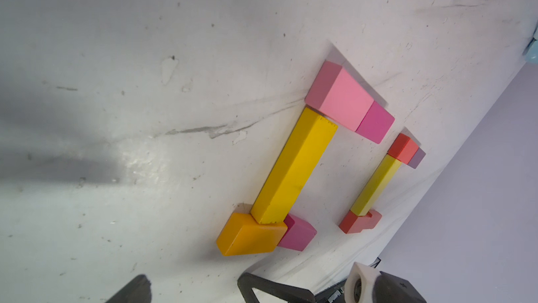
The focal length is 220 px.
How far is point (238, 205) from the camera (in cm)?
17.4
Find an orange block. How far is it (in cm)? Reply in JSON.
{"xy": [244, 237], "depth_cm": 17.4}
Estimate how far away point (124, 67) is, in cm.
8.9
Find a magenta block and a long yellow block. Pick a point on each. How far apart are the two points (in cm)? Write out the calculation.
Magenta block: pixel (301, 232), depth ≈ 22.9 cm
Long yellow block: pixel (314, 129), depth ≈ 15.6 cm
Gap in the image plane ≈ 8.9 cm
Depth gap = 22.9 - 15.6 = 7.3 cm
Straight-line distance = sqrt(gap in the image plane^2 + depth gap^2) = sqrt(8.9^2 + 7.3^2) = 11.5 cm
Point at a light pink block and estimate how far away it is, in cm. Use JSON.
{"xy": [337, 96], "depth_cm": 15.1}
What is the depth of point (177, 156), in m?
0.122
